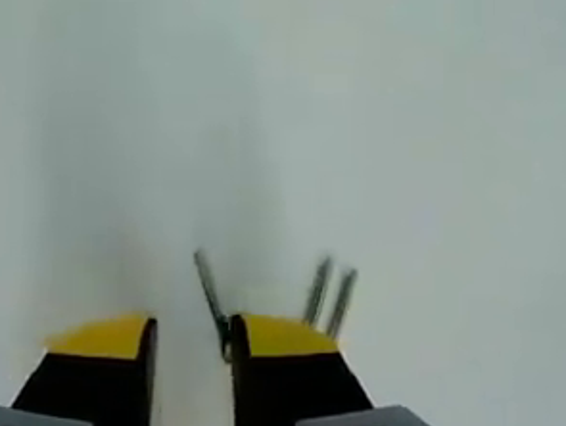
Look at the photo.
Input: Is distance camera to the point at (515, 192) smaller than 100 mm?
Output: No
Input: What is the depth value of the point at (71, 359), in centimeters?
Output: About 8.6 cm
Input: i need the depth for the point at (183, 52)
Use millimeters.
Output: About 151 mm
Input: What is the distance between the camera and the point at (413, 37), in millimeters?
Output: About 180 mm
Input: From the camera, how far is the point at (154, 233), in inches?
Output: About 5.2 in
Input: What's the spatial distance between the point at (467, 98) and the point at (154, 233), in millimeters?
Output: About 152 mm
